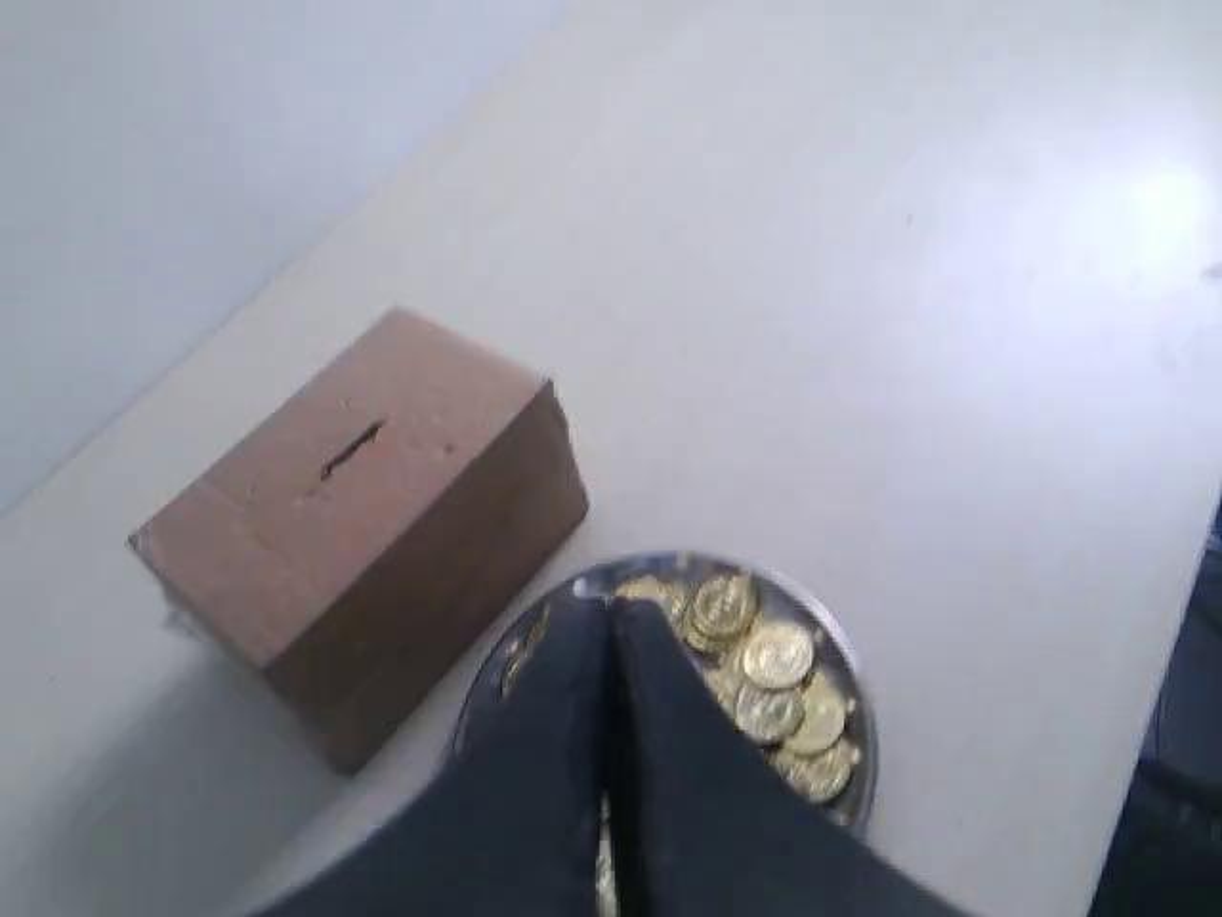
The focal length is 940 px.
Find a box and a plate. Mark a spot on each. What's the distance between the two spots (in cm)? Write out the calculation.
Box: pixel (365, 545), depth ~ 44.2 cm
Plate: pixel (860, 713), depth ~ 43.5 cm
Gap across the image ~ 24.2 cm
Depth gap = 44.2 - 43.5 = 0.7 cm
Distance = sqrt(gap across the image**2 + depth gap**2) = sqrt(24.2**2 + 0.7**2) = 24.2 cm
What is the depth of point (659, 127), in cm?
82.1
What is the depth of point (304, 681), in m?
0.425
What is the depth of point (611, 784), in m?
0.102
